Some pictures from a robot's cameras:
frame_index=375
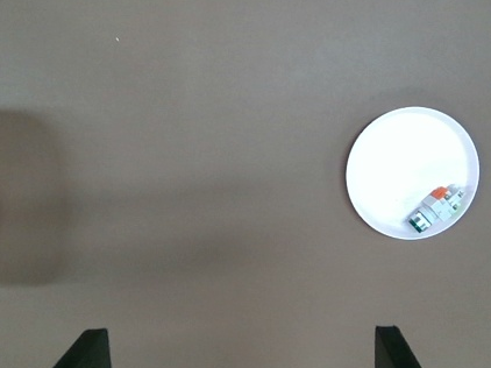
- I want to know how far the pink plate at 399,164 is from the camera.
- Roughly 63.2 cm.
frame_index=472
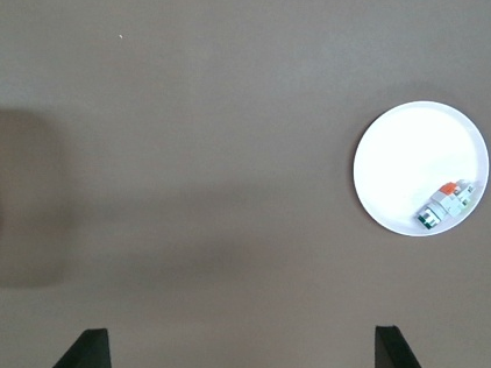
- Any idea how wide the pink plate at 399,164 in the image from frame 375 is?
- Roughly 18.7 cm.
